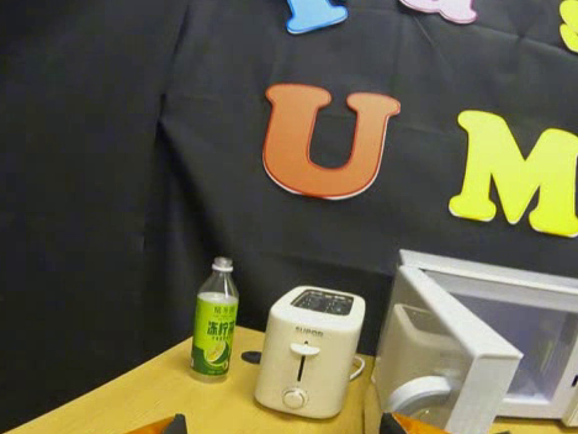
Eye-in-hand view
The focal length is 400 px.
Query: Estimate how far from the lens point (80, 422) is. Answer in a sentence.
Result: In camera coordinates, point (80, 422) has a depth of 34.1 cm.
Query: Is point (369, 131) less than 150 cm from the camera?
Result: Yes.
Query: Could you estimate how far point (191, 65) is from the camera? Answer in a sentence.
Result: The range from the camera to point (191, 65) is 94.8 cm.
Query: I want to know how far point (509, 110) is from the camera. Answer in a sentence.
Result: From where the picture was taken, point (509, 110) is about 82.9 cm away.
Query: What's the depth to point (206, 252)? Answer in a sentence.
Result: Measured from the camera, point (206, 252) is 92.5 cm away.
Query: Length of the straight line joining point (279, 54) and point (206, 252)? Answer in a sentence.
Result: The straight-line distance between point (279, 54) and point (206, 252) is 58.7 cm.
